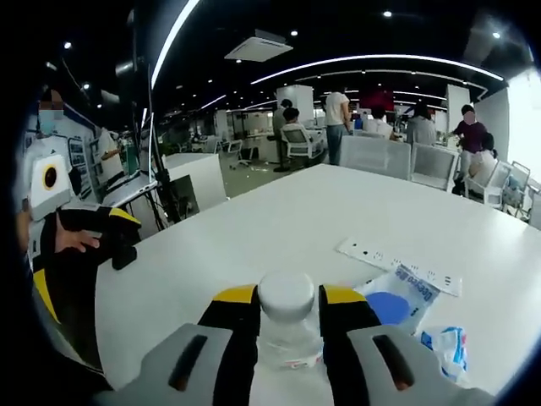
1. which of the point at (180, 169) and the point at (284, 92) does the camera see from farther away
the point at (284, 92)
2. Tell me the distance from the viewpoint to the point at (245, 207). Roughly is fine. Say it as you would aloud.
sixty centimetres
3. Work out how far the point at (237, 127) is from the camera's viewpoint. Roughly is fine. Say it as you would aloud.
five hundred thirty-one centimetres
